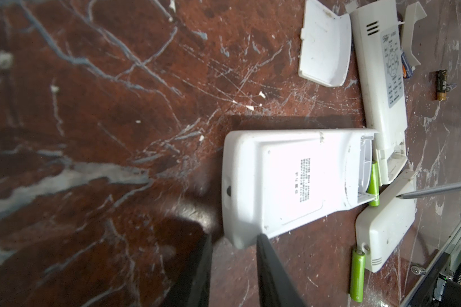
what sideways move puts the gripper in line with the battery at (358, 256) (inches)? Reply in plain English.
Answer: Looks like 4.7 in to the right.
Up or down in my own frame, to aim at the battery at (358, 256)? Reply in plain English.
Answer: Camera frame says down.
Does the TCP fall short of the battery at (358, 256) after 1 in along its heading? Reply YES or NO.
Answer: YES
